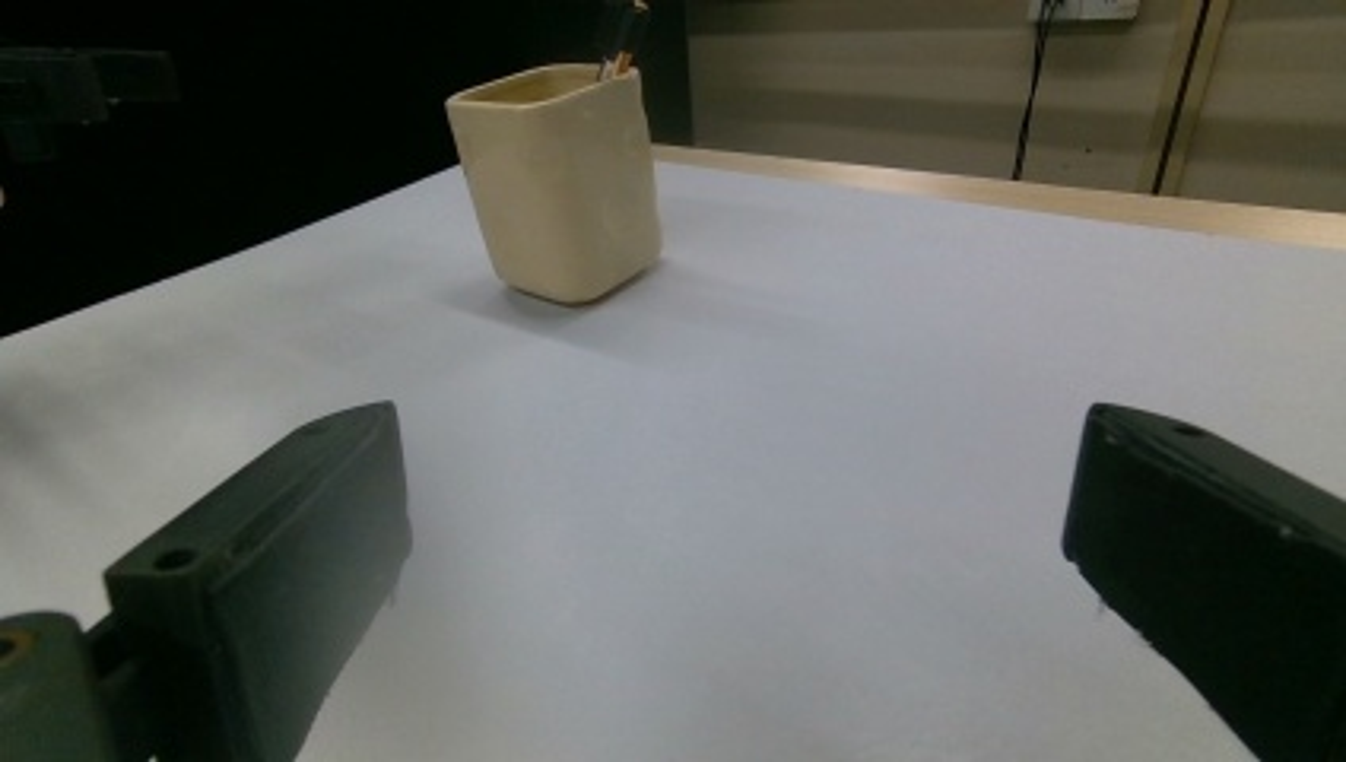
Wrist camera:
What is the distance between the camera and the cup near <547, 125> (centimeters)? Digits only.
32.3

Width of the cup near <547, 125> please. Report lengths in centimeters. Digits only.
10.0

